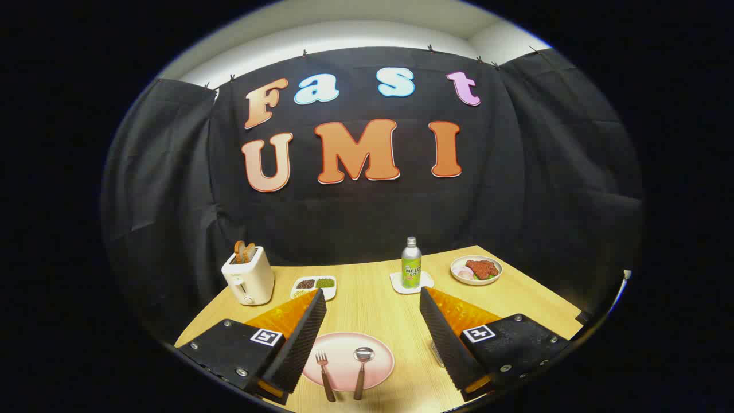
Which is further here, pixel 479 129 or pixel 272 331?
pixel 479 129

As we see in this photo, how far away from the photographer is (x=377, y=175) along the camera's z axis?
0.800 metres

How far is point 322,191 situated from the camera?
0.805 m

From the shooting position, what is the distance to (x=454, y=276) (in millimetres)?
560

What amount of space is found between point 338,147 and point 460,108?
2.241 feet

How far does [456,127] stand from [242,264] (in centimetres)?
110.0

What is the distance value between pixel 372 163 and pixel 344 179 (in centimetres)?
14.4

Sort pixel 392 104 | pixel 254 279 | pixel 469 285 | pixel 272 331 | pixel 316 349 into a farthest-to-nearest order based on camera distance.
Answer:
1. pixel 392 104
2. pixel 469 285
3. pixel 254 279
4. pixel 316 349
5. pixel 272 331

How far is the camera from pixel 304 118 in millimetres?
747

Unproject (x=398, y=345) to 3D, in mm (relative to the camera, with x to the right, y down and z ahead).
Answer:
(61, 340, 320)

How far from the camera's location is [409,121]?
76.7cm

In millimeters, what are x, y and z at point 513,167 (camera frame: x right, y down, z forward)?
(787, -299, 790)

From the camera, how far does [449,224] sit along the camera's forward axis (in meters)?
0.848

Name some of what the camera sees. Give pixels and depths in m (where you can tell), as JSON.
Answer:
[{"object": "green drink bottle", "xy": [411, 264], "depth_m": 0.519}, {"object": "white toaster", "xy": [248, 280], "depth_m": 0.426}, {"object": "fork", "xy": [324, 372]}, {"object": "small divided dish", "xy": [313, 285]}, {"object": "wire cutlery holder", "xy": [437, 353]}, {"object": "pink plate", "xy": [375, 367]}]

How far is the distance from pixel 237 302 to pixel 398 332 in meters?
0.532

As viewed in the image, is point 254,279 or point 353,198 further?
point 353,198

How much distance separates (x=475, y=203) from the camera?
0.849 metres

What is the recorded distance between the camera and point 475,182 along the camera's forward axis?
0.819m
